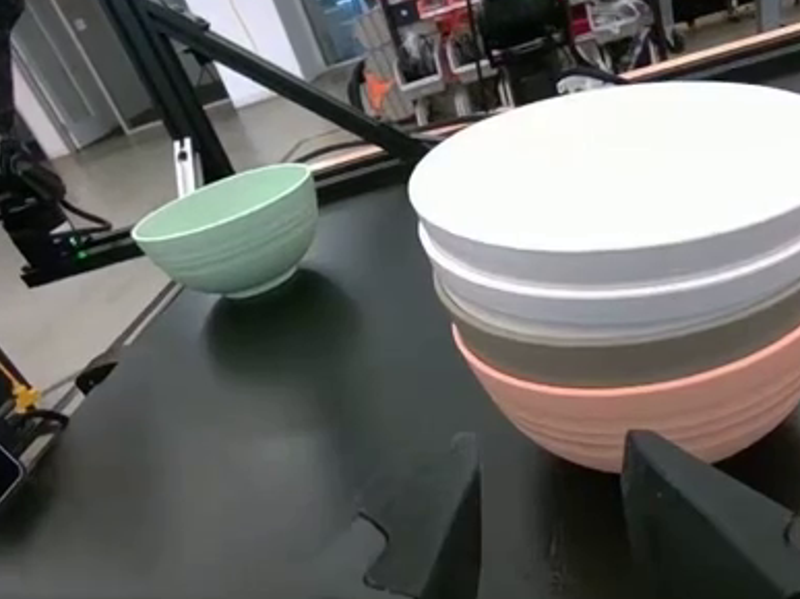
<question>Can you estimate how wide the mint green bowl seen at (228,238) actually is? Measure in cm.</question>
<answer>About 12.6 cm.</answer>
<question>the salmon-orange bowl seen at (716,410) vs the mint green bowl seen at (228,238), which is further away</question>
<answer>The mint green bowl is further away.</answer>
